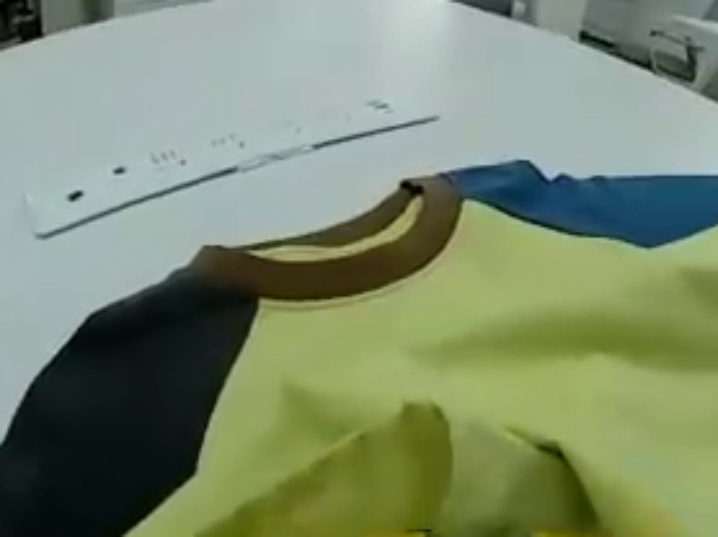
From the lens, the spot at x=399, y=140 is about 35.5 cm away.
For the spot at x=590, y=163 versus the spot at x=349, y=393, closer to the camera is the spot at x=349, y=393.
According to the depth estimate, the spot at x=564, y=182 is 31.2 cm from the camera.
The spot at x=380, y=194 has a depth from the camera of 29.5 cm.
